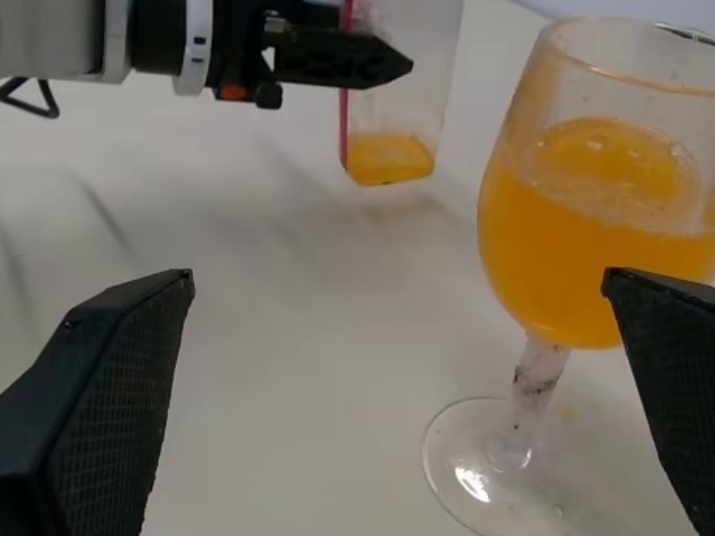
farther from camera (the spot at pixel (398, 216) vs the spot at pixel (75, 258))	the spot at pixel (398, 216)
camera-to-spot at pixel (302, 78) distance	0.308 m
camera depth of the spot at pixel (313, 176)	0.427 m
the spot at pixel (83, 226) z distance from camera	0.355 m
